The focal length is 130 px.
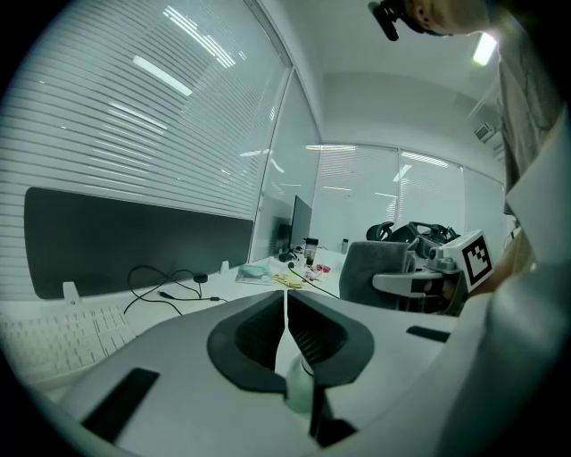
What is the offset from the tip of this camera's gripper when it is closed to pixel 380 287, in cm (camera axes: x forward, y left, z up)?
(5.2, -13.1, -3.7)

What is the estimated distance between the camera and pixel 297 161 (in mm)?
1221

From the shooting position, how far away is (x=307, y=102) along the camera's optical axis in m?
1.214

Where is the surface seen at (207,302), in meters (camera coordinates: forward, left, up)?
(0.344, 0.234, -0.230)

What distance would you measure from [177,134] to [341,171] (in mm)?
2042

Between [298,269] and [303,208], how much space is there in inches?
21.48

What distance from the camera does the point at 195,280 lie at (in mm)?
427

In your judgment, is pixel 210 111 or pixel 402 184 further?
pixel 402 184

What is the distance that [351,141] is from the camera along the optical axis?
1789 millimetres

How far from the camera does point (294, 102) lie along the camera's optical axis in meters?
0.963

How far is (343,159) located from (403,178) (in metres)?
0.957

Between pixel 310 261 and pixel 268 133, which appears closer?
pixel 268 133

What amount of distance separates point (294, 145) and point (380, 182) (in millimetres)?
1392

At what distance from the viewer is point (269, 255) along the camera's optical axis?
39.79 inches

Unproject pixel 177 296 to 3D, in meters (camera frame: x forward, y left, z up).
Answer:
(0.313, 0.322, -0.212)

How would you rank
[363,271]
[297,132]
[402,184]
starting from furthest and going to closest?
[402,184] > [297,132] > [363,271]

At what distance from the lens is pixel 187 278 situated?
1.348 ft

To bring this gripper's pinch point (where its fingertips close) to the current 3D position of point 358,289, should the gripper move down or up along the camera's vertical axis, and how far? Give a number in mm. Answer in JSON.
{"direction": "down", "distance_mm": 48}

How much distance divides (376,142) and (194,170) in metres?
2.403

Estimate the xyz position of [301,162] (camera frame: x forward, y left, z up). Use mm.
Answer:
(1317, -170, 670)

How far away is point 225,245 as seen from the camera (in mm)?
558

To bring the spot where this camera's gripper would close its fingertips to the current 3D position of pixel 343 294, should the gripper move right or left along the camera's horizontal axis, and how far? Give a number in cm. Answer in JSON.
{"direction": "right", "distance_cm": 9.1}

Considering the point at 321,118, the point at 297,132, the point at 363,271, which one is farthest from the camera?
the point at 321,118

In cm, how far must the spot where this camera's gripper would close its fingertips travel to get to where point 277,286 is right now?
49.5

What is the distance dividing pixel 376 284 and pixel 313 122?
6.541 feet

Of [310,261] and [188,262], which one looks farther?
[310,261]

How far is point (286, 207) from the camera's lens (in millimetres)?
1178
